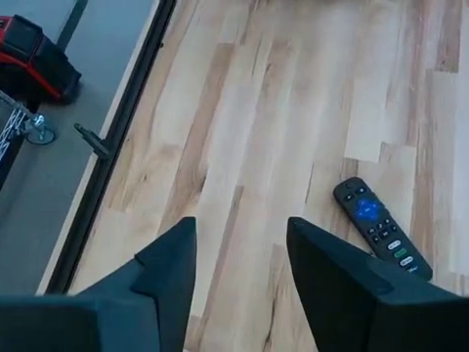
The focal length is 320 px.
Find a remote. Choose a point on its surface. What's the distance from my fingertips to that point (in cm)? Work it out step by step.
Where the fingertips would meet: pixel (245, 234), depth ≈ 11.0 cm
Remote: pixel (393, 247), depth ≈ 35.8 cm
Forward = object depth - fingertip depth = 35.8 - 11.0 = 24.8 cm
Right of the fingertips ≈ 19.1 cm
Down from the fingertips ≈ 6.0 cm
Distance = √(forward² + right² + down²) = √(24.8² + 19.1² + 6.0²) = 31.9 cm
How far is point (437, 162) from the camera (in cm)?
40.2
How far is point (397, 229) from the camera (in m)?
0.364
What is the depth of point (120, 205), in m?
0.447
